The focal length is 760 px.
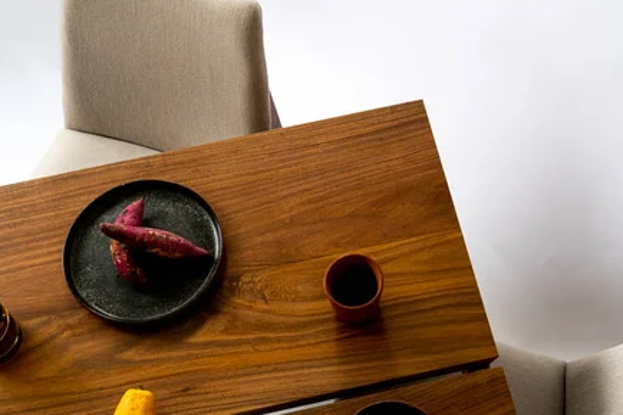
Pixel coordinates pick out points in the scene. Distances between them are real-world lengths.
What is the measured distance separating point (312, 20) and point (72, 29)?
101 centimetres

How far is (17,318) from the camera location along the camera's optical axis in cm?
113

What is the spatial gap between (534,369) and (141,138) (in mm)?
914

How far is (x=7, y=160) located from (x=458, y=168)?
129 centimetres

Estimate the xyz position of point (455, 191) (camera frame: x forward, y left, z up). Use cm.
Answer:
(200, -38, 4)

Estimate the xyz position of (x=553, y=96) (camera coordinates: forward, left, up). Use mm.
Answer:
(2094, -673, 308)

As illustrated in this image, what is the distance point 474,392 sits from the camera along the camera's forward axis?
1010 millimetres

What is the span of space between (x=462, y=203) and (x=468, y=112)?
0.96 ft

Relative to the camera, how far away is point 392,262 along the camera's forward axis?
1.11 m

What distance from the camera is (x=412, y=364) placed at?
1.04m

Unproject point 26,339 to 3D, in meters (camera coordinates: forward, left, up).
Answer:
(1.12, 0.41, -0.19)

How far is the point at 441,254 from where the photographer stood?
1.11 meters

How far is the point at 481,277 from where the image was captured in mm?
1872

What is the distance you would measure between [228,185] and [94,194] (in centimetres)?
22

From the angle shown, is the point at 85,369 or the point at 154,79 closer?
the point at 85,369

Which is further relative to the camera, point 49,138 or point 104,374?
point 49,138

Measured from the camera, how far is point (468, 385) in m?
1.02

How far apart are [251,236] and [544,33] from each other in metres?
1.41

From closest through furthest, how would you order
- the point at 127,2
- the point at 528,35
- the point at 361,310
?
the point at 361,310, the point at 127,2, the point at 528,35

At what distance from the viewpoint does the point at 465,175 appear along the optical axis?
2.01m

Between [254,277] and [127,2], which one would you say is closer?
[254,277]

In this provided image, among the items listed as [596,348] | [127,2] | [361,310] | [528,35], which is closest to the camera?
[361,310]

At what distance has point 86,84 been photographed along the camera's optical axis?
1547mm
